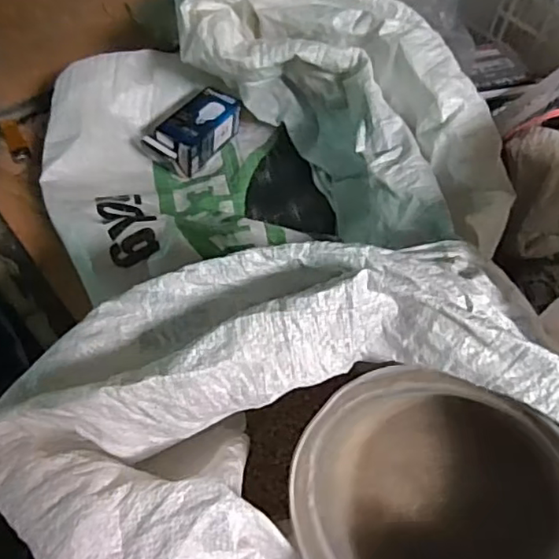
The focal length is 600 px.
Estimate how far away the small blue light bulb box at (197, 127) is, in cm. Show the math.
Edge pixels: (162, 164), (231, 96)
Actual size ≈ 12.2 cm
Apparent size = √((231 − 162)² + (164 − 96)²) = 97 px
Depth = focal length × actual size ÷ apparent size = 600 × 12.2 ÷ 97 = 75.5 cm
